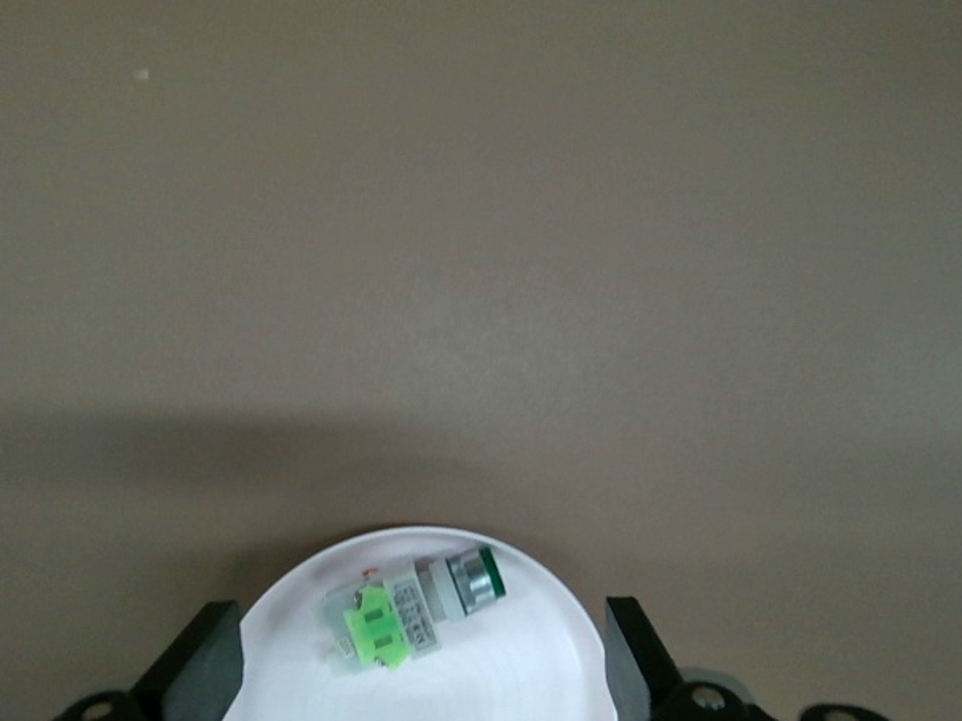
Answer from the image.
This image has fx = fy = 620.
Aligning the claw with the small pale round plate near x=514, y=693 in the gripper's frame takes 3.6cm to the right and 10.0cm down.
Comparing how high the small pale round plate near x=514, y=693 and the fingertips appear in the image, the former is lower.
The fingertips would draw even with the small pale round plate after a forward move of 11.6cm.
